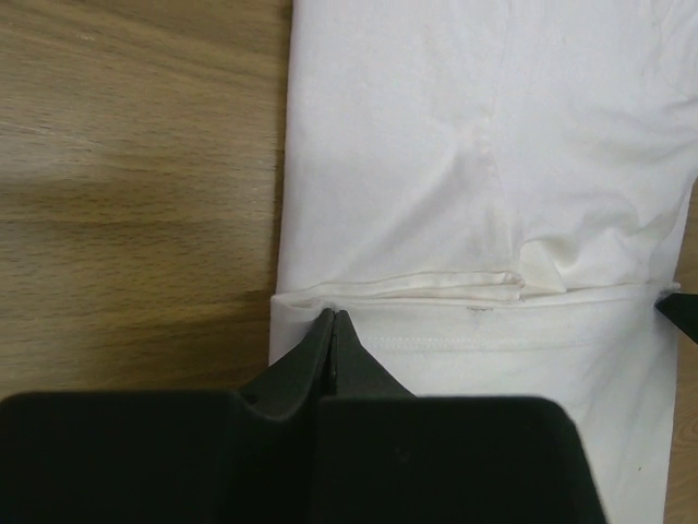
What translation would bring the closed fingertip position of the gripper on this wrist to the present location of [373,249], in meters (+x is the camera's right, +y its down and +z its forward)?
(0.014, -0.025, 0.007)

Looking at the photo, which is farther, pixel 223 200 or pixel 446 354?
pixel 446 354

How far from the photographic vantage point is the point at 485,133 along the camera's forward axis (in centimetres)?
17.5

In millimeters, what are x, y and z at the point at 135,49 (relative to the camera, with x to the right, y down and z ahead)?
(-61, -61, 119)

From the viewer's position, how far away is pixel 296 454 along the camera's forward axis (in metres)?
0.05

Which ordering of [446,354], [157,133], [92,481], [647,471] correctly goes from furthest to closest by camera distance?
[647,471] > [446,354] > [157,133] > [92,481]

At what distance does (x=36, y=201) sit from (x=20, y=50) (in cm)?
3.8

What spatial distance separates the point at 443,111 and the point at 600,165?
9.7 centimetres

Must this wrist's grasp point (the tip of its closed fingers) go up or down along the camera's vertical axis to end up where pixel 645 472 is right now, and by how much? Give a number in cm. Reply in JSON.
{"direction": "down", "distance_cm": 10.8}

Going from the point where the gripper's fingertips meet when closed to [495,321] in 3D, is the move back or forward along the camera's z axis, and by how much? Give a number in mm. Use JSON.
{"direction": "forward", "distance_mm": 35}

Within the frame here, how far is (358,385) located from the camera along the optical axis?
3.25 inches

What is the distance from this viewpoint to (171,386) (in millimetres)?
136

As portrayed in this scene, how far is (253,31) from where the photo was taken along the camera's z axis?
0.13 m

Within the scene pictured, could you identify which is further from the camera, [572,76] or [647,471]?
[647,471]

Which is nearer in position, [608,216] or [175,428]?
[175,428]

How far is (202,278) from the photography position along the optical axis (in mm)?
136

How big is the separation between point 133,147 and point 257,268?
5.2cm

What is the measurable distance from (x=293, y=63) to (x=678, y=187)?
0.23m

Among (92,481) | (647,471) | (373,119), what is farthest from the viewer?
(647,471)

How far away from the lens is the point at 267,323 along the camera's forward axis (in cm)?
14.8

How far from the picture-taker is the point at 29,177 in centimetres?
11.2

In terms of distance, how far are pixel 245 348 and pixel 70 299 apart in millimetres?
54

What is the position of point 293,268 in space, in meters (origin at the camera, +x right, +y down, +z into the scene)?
(-0.020, 0.000, 0.146)

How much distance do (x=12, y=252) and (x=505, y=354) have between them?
183mm

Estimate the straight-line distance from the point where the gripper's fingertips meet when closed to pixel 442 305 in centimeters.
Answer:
4.8

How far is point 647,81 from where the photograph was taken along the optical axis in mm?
218

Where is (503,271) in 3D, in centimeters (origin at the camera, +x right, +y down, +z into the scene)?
(6.5, 0.2, 18.2)
